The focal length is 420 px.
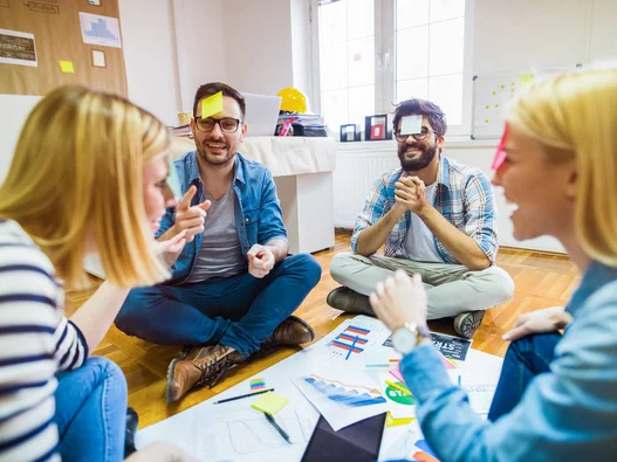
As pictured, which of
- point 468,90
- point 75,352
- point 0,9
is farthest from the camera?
point 468,90

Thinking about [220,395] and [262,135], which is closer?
[220,395]

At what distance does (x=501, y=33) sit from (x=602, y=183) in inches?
108

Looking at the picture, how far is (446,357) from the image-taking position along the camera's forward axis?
1.33m

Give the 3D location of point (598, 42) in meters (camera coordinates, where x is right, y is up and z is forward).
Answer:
(1.69, 1.10, 2.42)

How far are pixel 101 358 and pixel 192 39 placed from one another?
347 centimetres

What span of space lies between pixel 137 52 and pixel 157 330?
8.68 ft

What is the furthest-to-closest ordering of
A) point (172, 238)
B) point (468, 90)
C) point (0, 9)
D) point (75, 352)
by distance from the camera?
point (468, 90), point (0, 9), point (172, 238), point (75, 352)

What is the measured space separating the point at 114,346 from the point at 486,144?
2.50 metres

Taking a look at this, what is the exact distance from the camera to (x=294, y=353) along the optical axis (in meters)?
1.41

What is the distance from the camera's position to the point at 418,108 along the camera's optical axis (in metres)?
1.68

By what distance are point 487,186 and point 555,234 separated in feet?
3.58

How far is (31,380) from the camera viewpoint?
47 cm

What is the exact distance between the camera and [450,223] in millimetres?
1528

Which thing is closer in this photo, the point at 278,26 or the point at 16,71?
the point at 16,71

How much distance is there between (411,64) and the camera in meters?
3.25

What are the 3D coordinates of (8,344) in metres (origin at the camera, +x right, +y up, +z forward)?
(-0.32, -0.12, 0.45)

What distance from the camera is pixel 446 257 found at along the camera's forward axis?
67.1 inches

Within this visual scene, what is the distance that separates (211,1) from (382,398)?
12.5ft

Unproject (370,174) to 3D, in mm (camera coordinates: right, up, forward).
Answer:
(489, 442, 3284)

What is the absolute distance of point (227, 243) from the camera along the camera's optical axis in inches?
60.3

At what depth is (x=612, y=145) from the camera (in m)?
0.45

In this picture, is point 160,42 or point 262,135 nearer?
point 262,135
